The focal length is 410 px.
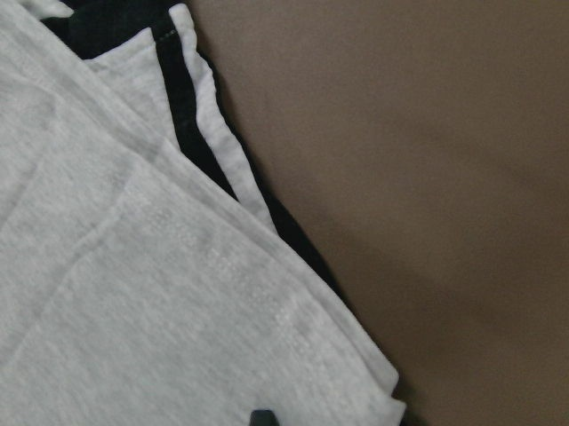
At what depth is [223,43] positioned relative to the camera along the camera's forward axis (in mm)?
161

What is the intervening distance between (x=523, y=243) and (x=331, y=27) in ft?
0.336

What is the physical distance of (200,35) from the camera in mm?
163

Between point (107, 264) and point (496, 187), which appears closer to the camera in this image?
point (496, 187)

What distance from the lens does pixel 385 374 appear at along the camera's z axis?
141 mm

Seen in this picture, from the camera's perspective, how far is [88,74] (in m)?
0.170

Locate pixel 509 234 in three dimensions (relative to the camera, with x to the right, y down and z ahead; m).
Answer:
(0.076, 0.008, 0.139)

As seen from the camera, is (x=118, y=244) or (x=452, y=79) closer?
(x=452, y=79)

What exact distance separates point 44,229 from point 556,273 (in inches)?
7.70

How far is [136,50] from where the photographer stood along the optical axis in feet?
0.546

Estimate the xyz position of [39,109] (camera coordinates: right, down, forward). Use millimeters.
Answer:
(-105, -44, 174)

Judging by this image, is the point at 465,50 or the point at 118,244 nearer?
the point at 465,50

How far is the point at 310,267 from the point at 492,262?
0.062m

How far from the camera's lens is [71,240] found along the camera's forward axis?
17.0cm

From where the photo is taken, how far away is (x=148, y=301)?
0.163m

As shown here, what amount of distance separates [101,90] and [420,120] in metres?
0.126

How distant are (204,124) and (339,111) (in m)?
0.052

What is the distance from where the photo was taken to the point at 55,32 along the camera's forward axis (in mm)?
175

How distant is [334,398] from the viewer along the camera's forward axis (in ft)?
0.461

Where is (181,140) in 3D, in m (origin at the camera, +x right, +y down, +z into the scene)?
(-0.041, -0.028, 0.161)

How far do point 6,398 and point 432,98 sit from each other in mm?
213
